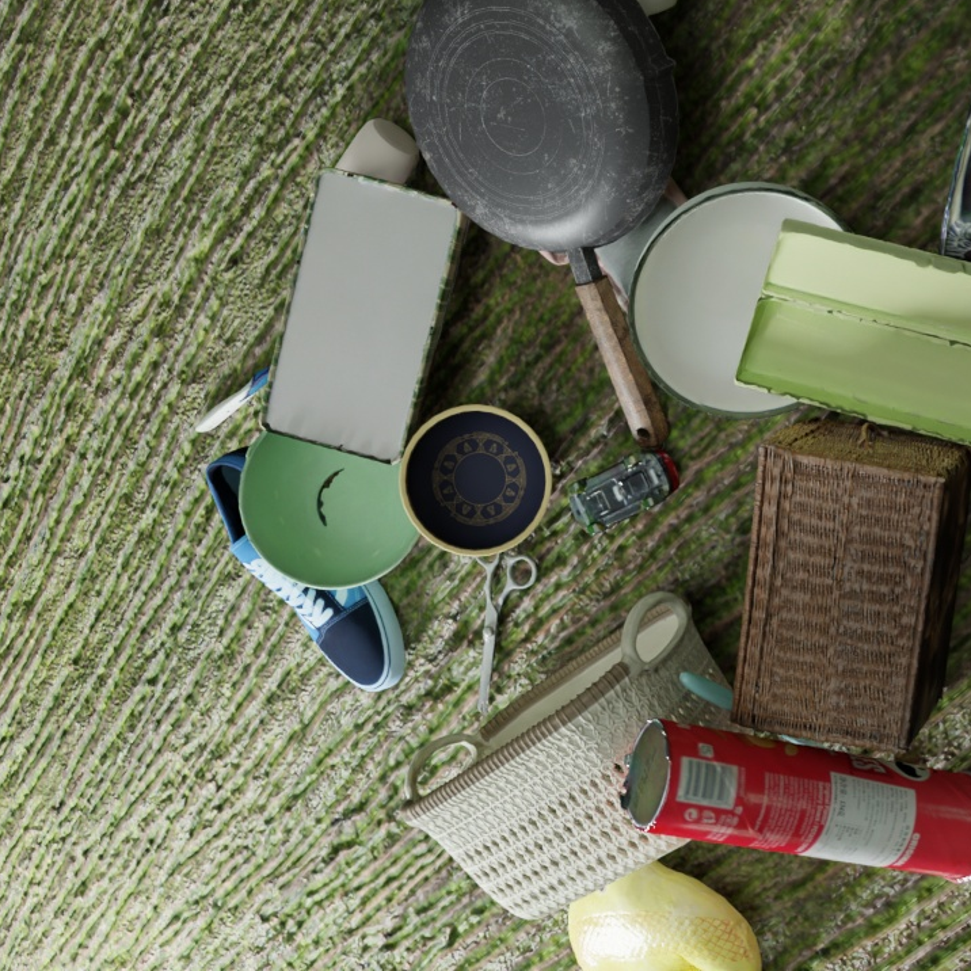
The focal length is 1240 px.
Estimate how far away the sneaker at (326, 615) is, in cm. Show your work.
Edge pixels: (209, 463), (402, 675)
Actual span across the line of sight ≈ 24.1 cm
Span in pixels = √((402 - 209)² + (675 - 463)²) = 287 px
Distance from the camera = focal length · actual span / span in pixels = 1240 · 24.1 / 287 = 104.1 cm
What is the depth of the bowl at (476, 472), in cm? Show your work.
Edge pixels: (399, 481), (552, 481)
Actual span across the line of sight ≈ 11.7 cm
Span in pixels = 552 - 399 = 153 px
Distance from the camera = focal length · actual span / span in pixels = 1240 · 11.7 / 153 = 94.8 cm
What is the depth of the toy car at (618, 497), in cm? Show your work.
Edge pixels: (573, 515), (676, 465)
Actual span across the line of sight ≈ 8.4 cm
Span in pixels = √((676 - 573)² + (515 - 465)²) = 114 px
Distance from the camera = focal length · actual span / span in pixels = 1240 · 8.4 / 114 = 91.4 cm
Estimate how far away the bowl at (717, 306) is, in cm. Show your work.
Edge pixels: (762, 183), (701, 409)
Actual span across the line of sight ≈ 15.1 cm
Span in pixels = √((762 - 701)² + (409 - 183)²) = 234 px
Distance from the camera = focal length · actual span / span in pixels = 1240 · 15.1 / 234 = 80.0 cm
